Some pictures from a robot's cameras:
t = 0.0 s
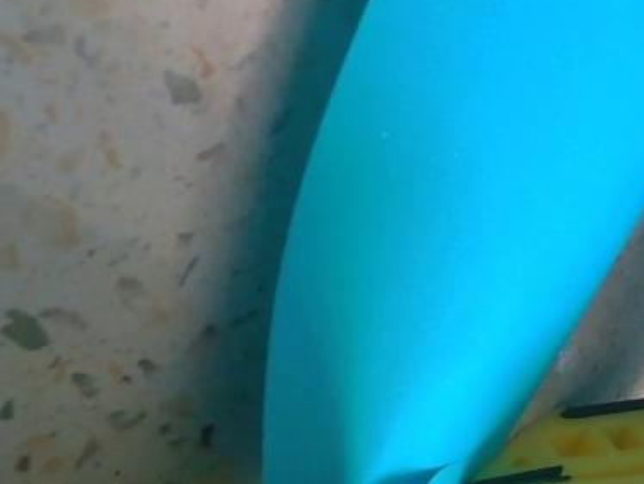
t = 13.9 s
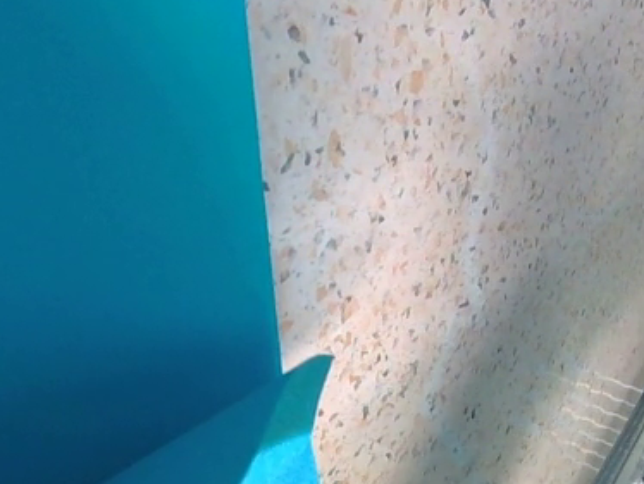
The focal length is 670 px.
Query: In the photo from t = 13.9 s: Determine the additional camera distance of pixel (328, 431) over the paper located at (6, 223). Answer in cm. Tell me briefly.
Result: The gap is 6.0 centimetres.
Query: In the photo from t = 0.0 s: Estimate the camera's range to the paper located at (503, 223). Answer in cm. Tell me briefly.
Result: I'd estimate 10.6 centimetres.
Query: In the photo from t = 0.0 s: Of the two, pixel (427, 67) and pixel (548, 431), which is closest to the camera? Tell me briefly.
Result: The nearer one is pixel (427, 67).
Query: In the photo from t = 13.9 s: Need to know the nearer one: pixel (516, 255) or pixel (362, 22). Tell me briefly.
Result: Pixel (362, 22) is in front.
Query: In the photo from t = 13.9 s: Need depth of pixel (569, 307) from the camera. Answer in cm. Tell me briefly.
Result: Approximately 24.3 centimetres.
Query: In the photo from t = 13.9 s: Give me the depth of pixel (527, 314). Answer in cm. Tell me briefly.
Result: Around 20.4 centimetres.
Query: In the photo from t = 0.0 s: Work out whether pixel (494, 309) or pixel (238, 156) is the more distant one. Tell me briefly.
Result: Probably pixel (494, 309).
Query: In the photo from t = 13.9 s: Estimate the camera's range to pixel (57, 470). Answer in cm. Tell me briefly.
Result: About 7.3 centimetres.
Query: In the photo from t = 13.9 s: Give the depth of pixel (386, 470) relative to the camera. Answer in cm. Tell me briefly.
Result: Somewhere near 14.9 centimetres.
